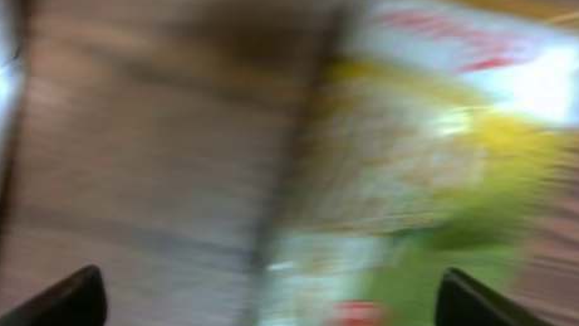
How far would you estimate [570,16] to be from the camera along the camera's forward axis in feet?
0.424

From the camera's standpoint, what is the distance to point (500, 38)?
0.347 feet

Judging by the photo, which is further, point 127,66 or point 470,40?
point 127,66

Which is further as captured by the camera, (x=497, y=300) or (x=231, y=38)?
(x=231, y=38)

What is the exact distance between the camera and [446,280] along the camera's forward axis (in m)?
0.092

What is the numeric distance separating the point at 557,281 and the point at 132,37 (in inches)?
6.84

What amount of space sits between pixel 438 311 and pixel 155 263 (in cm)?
10.5

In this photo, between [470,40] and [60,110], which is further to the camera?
[60,110]

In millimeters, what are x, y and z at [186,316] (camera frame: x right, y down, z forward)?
(-41, 61, 163)

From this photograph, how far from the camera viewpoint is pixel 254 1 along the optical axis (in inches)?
5.10

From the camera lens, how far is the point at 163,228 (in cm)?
15.3

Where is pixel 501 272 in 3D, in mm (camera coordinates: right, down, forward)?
(76, 39, 152)

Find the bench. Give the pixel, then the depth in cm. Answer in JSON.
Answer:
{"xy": [148, 105], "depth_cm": 14.0}

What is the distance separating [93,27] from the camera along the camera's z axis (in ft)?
0.435

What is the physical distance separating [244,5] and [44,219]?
0.363 ft

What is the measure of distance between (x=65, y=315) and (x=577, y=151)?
0.157 m

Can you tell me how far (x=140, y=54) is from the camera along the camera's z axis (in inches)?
5.31

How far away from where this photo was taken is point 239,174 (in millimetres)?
146

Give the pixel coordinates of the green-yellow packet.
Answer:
(436,142)
